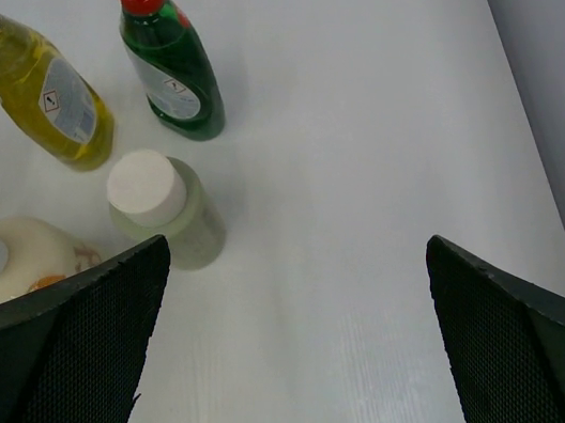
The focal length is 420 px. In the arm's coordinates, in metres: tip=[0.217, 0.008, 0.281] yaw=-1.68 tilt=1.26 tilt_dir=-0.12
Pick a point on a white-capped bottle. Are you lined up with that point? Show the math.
White-capped bottle: at (19, 255)
Where the gripper would land, going straight down: (293, 312)
Offset right in the image ~ -0.191 m
Offset up in the image ~ 0.024 m
Image right, in the arm's axes = (cos(yaw), sin(yaw)) = (cos(-1.68), sin(-1.68)) = (-0.109, -0.994)
Image up, in the arm's axes = (-sin(yaw), cos(yaw)) = (0.994, -0.109)
Move = offset right * image right + offset up * image up = -0.191 * (-0.109, -0.994) + 0.024 * (0.994, -0.109) = (0.045, 0.187) m
New position = tip + move = (0.217, 0.008) + (0.045, 0.187) = (0.262, 0.195) m
Distance to move = sqrt(0.045**2 + 0.187**2) = 0.192 m
Lined up (within 0.02 m)? 0.192 >= 0.02, so no
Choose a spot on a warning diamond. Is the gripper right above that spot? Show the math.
Warning diamond: at (50, 98)
Where the gripper would land, going straight down: (293, 312)
Offset right in the image ~ -0.208 m
Offset up in the image ~ 0.162 m
Image right, in the arm's axes = (cos(yaw), sin(yaw)) = (cos(-1.68), sin(-1.68)) = (-0.109, -0.994)
Image up, in the arm's axes = (-sin(yaw), cos(yaw)) = (0.994, -0.109)
Move = offset right * image right + offset up * image up = -0.208 * (-0.109, -0.994) + 0.162 * (0.994, -0.109) = (0.184, 0.189) m
New position = tip + move = (0.217, 0.008) + (0.184, 0.189) = (0.401, 0.197) m
Distance to move = sqrt(0.184**2 + 0.189**2) = 0.264 m
Lined up (within 0.02 m)? 0.264 >= 0.02, so no
